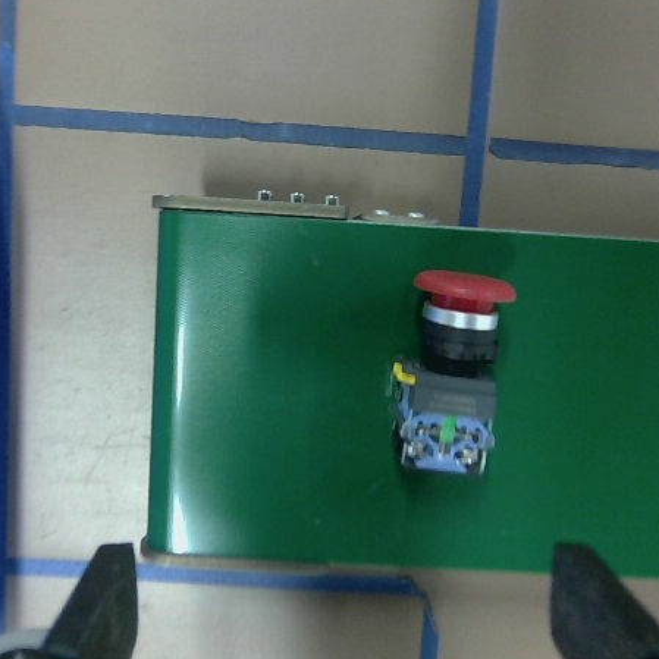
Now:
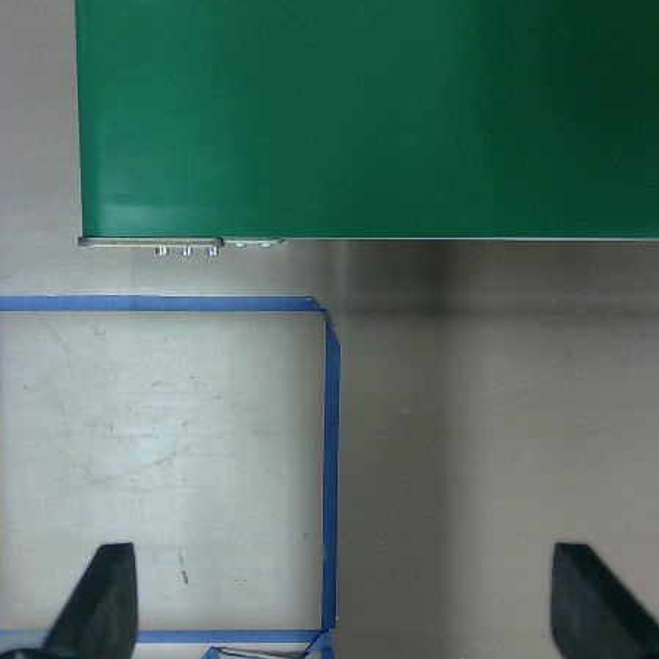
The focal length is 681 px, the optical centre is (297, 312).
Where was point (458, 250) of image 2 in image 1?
hidden
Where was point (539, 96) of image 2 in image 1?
out of view
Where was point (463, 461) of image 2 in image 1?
out of view
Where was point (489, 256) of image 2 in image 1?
hidden
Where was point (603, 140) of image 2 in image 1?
out of view
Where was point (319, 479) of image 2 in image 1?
out of view
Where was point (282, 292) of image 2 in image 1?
[373, 573]
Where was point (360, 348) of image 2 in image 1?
[464, 641]
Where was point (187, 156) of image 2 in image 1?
[285, 459]
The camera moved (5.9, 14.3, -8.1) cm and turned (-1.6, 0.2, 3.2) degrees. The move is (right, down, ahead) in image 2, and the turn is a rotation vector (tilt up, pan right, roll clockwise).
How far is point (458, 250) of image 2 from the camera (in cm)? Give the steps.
In image 1: hidden, so can't triangulate
Depth by eye ≈ 45.8 cm
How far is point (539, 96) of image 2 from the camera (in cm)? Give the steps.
In image 1: out of view, so can't triangulate
Depth by eye ≈ 37.9 cm
